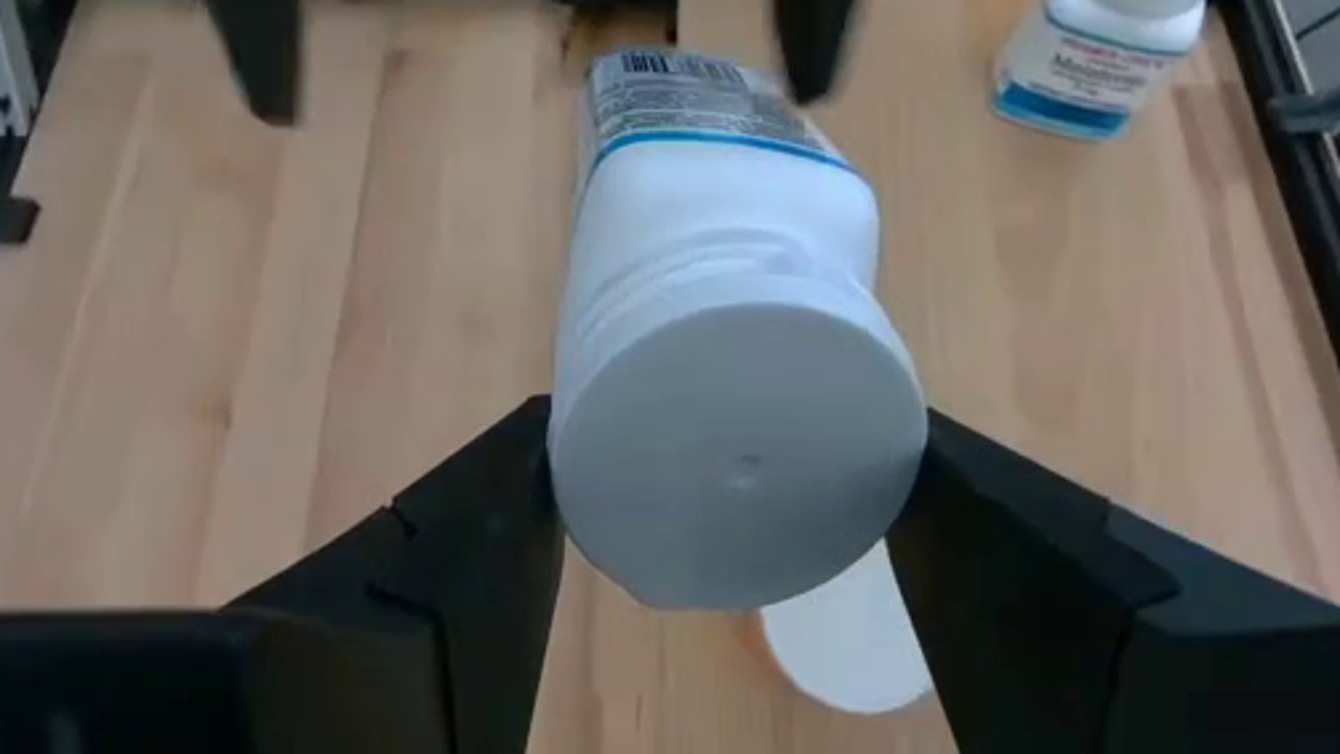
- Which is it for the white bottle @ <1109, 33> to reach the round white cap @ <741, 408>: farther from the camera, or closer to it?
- closer
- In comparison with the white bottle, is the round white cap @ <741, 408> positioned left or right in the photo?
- left
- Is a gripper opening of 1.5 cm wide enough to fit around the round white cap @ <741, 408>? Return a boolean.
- false
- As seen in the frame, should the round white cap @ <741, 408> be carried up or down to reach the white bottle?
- up
